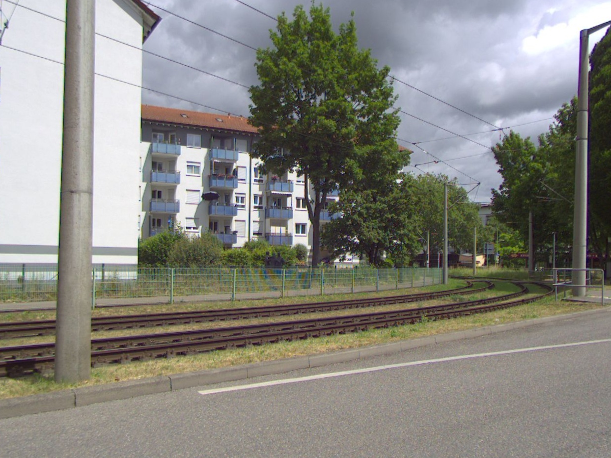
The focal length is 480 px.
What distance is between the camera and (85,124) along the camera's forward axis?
5276mm

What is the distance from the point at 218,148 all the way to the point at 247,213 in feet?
23.1

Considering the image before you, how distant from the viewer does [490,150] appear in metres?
56.7

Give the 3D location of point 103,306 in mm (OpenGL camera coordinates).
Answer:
(-5617, -2065, -12901)

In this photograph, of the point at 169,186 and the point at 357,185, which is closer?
the point at 357,185

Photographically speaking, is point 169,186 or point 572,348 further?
point 169,186

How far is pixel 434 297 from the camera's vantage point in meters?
19.6

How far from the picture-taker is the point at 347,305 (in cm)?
1540

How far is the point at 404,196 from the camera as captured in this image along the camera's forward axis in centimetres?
3441

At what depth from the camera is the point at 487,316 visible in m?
11.6

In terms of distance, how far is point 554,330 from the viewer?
9900mm

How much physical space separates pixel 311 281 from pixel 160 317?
14133 mm

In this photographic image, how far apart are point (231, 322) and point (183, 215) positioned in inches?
1533

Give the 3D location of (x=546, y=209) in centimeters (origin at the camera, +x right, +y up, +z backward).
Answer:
(2350, 181, -4994)

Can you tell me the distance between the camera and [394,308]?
14.6 m

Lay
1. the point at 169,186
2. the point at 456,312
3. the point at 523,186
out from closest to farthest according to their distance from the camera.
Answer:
the point at 456,312, the point at 169,186, the point at 523,186

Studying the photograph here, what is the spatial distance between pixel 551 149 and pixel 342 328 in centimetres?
4132

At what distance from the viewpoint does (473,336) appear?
887cm

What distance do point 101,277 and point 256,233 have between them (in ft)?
116

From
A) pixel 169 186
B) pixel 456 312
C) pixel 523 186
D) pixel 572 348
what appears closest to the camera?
pixel 572 348

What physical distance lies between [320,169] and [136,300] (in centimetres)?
1359

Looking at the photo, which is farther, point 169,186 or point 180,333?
point 169,186

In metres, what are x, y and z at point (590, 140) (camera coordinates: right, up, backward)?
(16.08, 4.80, -29.24)
